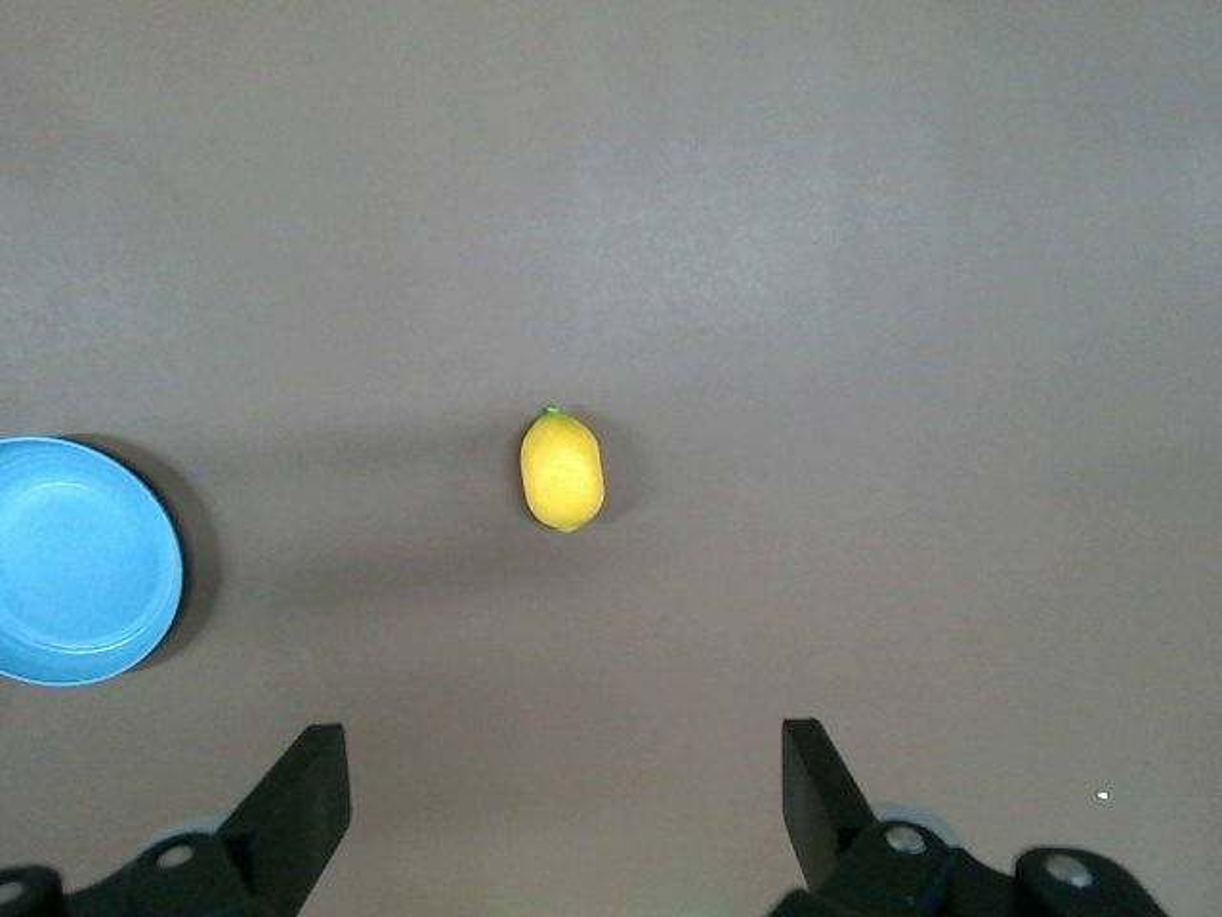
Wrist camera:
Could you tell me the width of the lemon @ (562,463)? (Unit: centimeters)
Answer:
5.6 centimeters
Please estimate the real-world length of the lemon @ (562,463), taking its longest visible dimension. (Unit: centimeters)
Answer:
9.2 centimeters
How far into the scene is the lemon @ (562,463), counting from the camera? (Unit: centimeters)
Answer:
51.8 centimeters
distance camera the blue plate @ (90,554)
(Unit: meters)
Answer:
0.576 meters
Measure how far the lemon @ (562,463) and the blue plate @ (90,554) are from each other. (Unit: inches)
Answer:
15.2 inches
